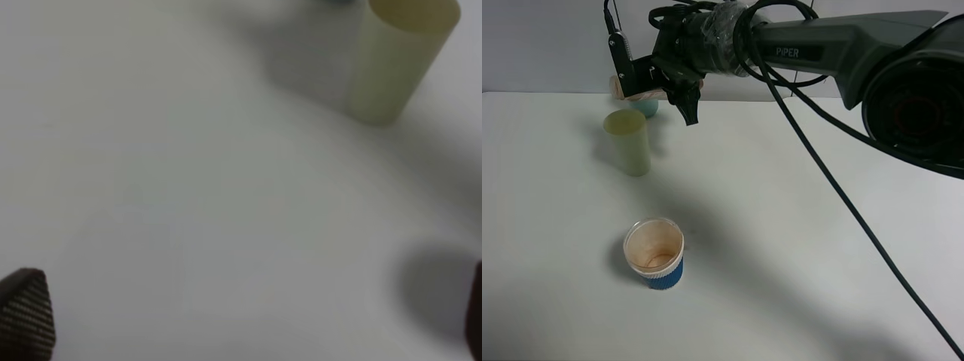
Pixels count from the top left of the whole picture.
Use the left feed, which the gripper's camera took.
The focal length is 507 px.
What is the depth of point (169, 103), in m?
0.411
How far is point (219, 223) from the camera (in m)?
0.337
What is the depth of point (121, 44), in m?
0.460
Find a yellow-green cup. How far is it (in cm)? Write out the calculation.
Location: (401, 52)
Opposite edges: (358, 44), (433, 60)
Size in the image = sqrt((433 - 358)^2 + (60 - 44)^2) = 77 px
True size: about 5.1 cm
Depth = focal length * true size / size in the image = 507 * 5.1 / 77 = 33.6 cm
